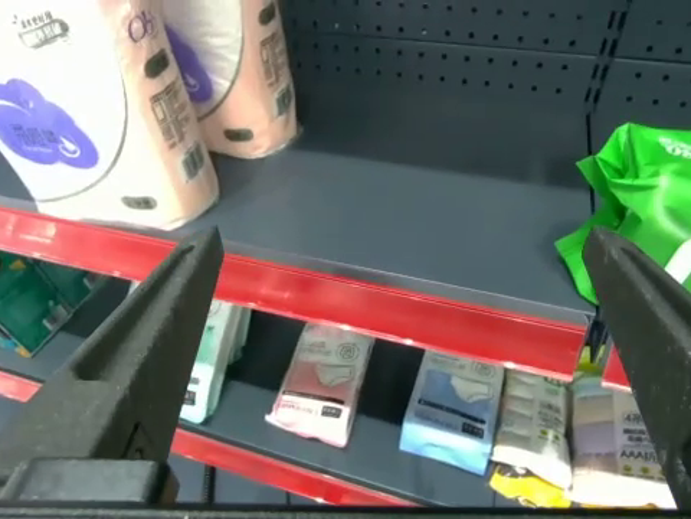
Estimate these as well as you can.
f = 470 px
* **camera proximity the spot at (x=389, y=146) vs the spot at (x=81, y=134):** the spot at (x=81, y=134)
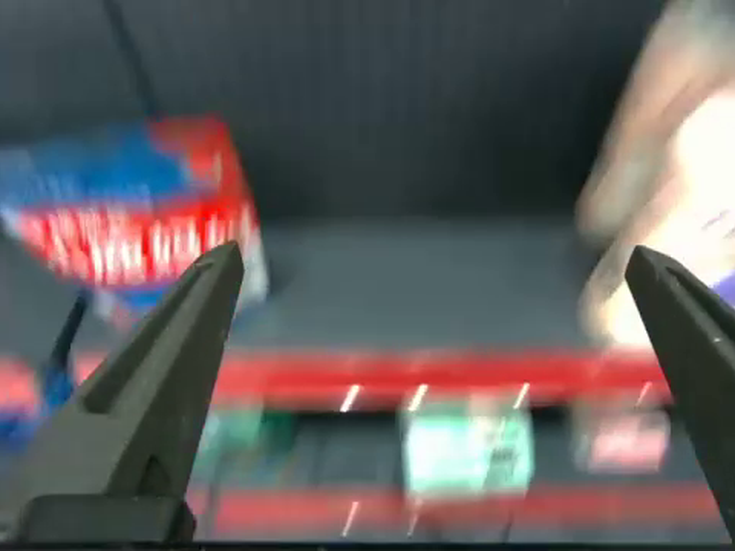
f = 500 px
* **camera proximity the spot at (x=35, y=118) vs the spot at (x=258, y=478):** the spot at (x=35, y=118)
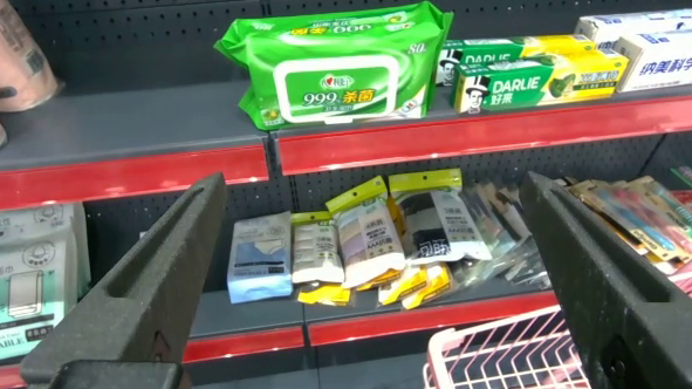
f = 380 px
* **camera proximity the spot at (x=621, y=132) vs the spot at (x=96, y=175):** the spot at (x=96, y=175)
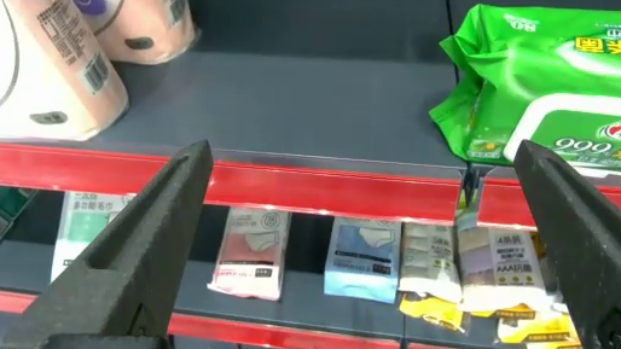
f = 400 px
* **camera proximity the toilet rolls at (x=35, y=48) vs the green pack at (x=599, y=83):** the green pack
